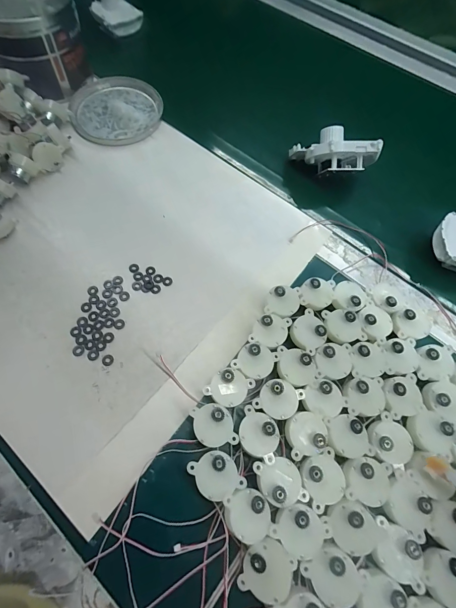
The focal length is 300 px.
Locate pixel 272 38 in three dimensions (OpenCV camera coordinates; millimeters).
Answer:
(105, -638, 672)

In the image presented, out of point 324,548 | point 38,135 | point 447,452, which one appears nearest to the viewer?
point 324,548

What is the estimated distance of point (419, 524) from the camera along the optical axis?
0.828 feet

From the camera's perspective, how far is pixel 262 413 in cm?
26.4

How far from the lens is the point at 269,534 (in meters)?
0.236

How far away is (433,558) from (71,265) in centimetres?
39.7

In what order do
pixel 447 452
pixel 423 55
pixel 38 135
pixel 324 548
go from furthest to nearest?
1. pixel 423 55
2. pixel 38 135
3. pixel 447 452
4. pixel 324 548

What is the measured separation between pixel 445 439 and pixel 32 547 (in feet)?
1.264

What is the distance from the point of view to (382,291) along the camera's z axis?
320 millimetres

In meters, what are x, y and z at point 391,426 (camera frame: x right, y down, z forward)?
(0.135, 0.100, 0.276)

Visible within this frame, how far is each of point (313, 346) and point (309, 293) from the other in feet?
0.173

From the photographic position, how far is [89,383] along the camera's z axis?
27.2 cm

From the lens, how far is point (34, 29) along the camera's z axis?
305 mm

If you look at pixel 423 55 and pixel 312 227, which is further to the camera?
pixel 423 55

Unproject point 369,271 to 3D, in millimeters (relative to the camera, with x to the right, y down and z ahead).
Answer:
(161, -41, 358)

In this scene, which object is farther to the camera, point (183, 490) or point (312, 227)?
point (312, 227)

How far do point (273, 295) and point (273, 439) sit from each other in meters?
0.127

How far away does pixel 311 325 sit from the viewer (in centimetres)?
30.0

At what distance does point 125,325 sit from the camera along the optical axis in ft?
0.976

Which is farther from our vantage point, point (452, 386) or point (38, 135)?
point (38, 135)

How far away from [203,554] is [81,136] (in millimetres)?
468

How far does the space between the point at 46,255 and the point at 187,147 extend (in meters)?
0.232

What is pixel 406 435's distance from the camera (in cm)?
27.5
